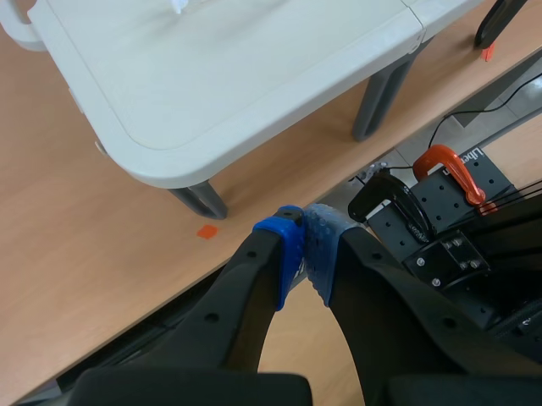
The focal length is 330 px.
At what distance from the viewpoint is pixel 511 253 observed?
334 millimetres

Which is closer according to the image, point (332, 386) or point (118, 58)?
point (118, 58)

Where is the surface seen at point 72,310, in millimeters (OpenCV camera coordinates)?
(-280, 141, 458)

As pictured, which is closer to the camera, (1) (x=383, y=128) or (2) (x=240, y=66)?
(2) (x=240, y=66)

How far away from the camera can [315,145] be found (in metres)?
0.496

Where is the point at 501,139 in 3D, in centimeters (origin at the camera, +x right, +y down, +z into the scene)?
(32.5, -9.9, 47.1)

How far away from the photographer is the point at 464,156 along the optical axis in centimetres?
46.1

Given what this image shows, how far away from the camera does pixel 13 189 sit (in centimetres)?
50.2

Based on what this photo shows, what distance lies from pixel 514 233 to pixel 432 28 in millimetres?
202

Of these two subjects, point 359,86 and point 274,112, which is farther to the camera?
point 359,86

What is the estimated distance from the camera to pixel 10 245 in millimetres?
482

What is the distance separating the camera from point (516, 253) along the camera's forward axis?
0.328 m

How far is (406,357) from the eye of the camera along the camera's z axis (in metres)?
0.071

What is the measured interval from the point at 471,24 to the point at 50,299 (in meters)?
0.765

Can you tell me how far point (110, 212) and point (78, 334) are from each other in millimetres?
173

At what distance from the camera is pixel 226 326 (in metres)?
0.066

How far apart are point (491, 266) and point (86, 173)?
55.8 centimetres

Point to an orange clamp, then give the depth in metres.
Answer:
(450, 165), 0.446 metres
